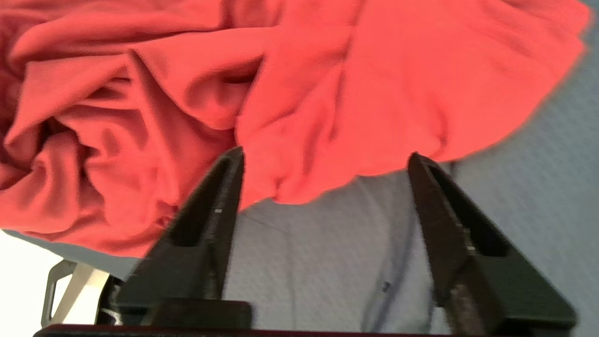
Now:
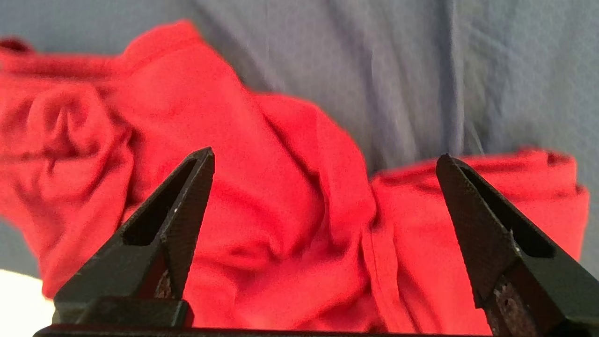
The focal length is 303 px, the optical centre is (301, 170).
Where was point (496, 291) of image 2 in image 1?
on the gripper
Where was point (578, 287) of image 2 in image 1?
on the gripper
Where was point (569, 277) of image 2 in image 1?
on the gripper
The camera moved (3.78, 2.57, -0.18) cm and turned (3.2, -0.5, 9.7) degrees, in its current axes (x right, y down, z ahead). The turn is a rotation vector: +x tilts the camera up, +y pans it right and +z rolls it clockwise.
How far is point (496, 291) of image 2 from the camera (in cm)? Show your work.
In image 1: it moves with the camera, so can't triangulate
Depth by eye: about 8.3 cm
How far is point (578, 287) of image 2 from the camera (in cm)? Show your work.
In image 1: it moves with the camera, so can't triangulate
Depth by eye: about 6.7 cm
